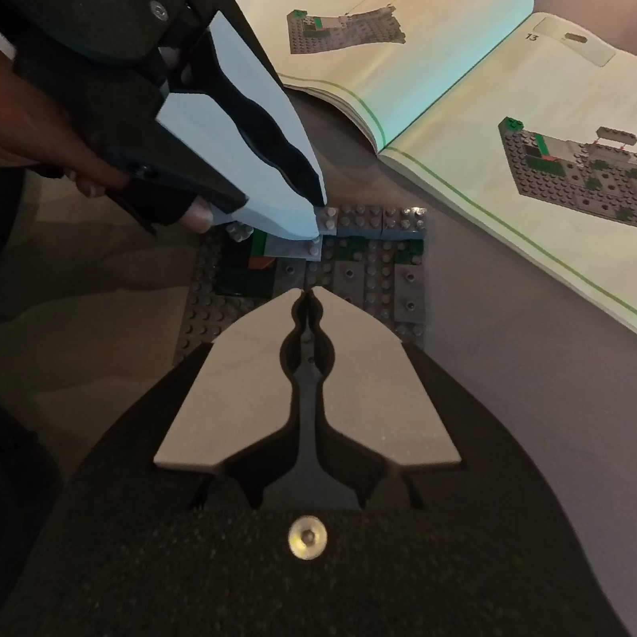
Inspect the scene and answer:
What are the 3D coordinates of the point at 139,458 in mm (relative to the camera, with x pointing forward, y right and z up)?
(64, -36, -28)

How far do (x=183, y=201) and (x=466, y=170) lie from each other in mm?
166

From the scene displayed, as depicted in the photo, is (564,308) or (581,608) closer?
(581,608)

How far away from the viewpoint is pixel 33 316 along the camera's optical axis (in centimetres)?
17.8

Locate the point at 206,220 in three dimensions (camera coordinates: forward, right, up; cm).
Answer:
(13.7, -4.9, 4.3)

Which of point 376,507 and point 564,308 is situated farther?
point 564,308

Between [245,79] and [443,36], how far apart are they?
16.0 centimetres

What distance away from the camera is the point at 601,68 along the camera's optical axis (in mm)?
221

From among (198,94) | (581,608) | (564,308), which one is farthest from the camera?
(564,308)

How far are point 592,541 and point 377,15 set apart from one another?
331 mm

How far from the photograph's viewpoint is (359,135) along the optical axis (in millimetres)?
213

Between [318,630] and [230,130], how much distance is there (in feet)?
0.474

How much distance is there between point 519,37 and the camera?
231mm

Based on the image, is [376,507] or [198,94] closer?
[376,507]

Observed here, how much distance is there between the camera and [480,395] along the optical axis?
0.160m

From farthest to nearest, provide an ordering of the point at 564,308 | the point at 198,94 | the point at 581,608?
the point at 564,308 → the point at 198,94 → the point at 581,608

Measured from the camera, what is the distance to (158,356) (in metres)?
0.170

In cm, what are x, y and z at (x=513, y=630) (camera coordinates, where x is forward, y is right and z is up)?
(4.2, 2.4, -3.9)

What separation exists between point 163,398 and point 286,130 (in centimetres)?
13.2

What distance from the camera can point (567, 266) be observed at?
0.584 feet

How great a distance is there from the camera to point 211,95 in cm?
13.0

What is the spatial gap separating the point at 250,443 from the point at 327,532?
0.078ft

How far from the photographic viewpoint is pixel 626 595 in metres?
0.136
